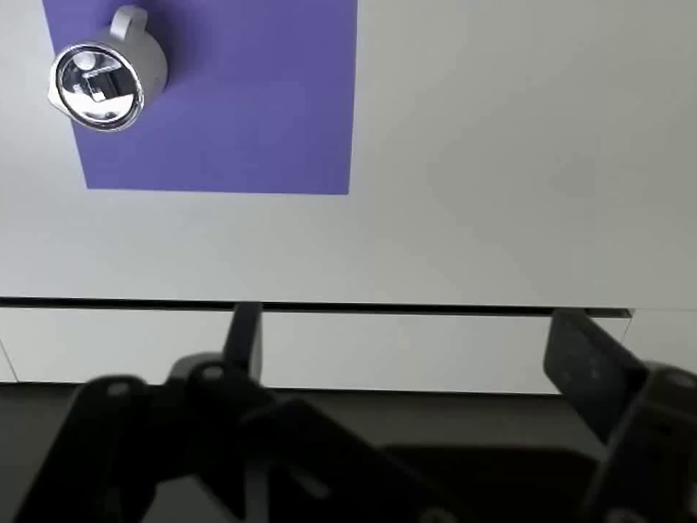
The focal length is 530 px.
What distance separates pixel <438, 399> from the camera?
87.5 cm

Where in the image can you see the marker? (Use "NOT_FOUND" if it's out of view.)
NOT_FOUND

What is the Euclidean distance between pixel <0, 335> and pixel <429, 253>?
65.4 cm

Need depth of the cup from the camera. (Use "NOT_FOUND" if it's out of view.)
51.9 cm

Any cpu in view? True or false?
false

